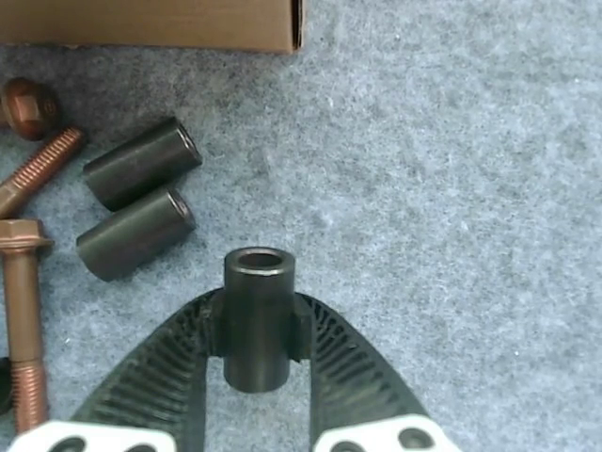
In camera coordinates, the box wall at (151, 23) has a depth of 132mm.
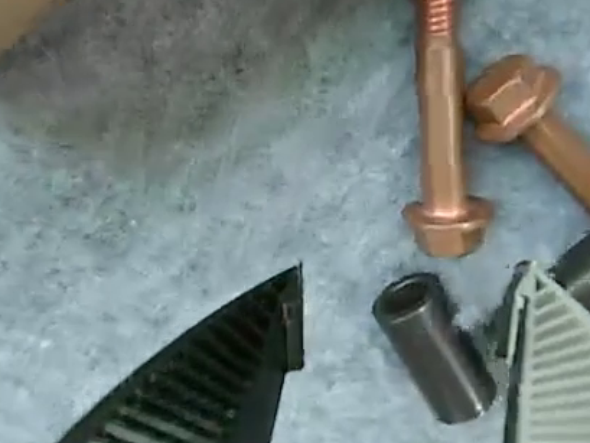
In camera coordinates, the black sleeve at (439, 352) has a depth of 150mm.
